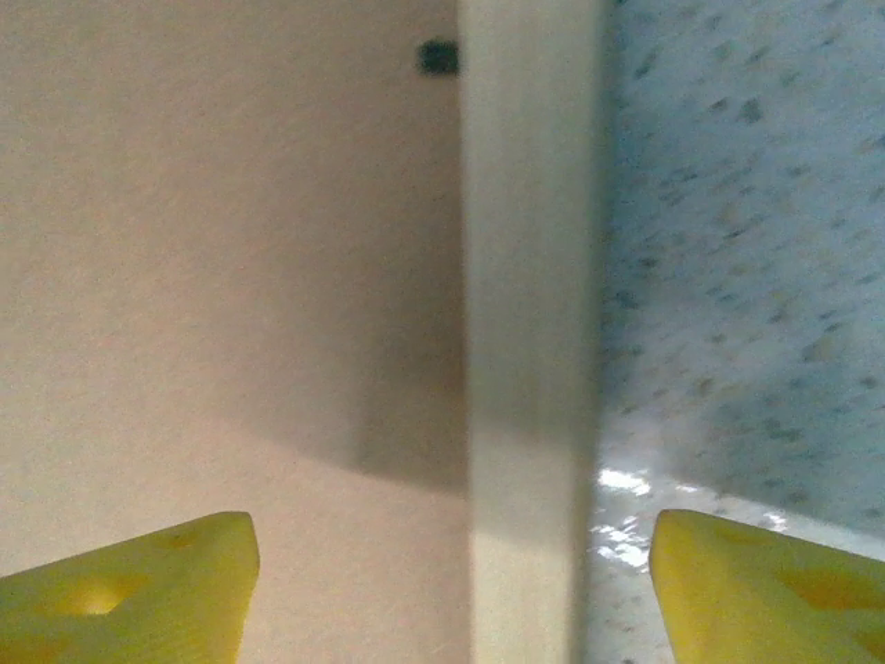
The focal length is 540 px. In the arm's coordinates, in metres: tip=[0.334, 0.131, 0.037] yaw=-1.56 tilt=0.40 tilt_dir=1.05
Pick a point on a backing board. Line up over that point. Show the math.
Backing board: pixel (208, 248)
Going straight down, the gripper lands at: (482, 487)
Error right in the image ≈ -0.069 m
Error up in the image ≈ 0.046 m
Image right, in the arm's axes = (cos(yaw), sin(yaw)) = (cos(-1.56), sin(-1.56)) = (0.011, -1.000)
Image up, in the arm's axes = (-sin(yaw), cos(yaw)) = (1.000, 0.011)
Move = error right · image right + error up · image up = -0.069 · (0.011, -1.000) + 0.046 · (1.000, 0.011) = (0.045, 0.070) m
Target = tip + move = (0.334, 0.131) + (0.045, 0.070) = (0.379, 0.201) m
Distance to move = √(0.045² + 0.070²) = 0.083 m
Lined up to begin with (within 0.02 m)? 0.083 ≥ 0.02, so no
